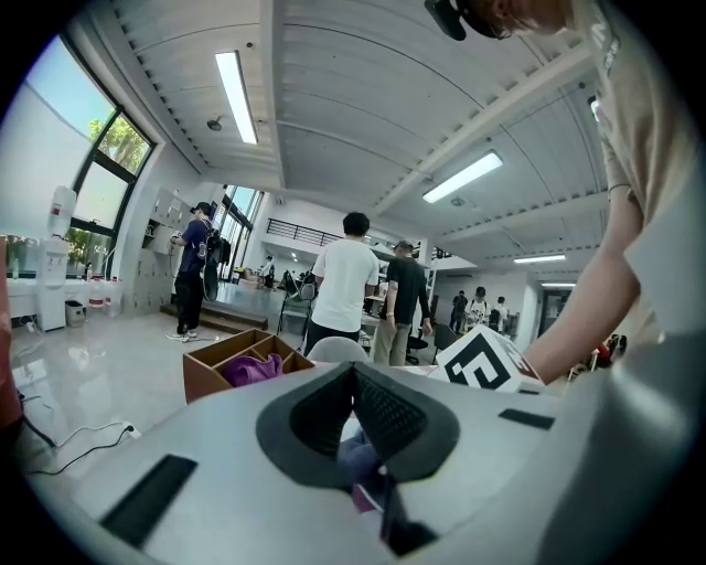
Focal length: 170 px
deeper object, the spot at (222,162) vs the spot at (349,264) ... The spot at (222,162).
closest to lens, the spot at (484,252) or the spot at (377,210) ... The spot at (377,210).
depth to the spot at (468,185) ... 199 centimeters.
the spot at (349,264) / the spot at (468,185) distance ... 232 centimeters.
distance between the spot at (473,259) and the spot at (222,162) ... 666 centimeters.
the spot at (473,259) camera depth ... 429 centimeters.
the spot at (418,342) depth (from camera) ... 254 centimeters.
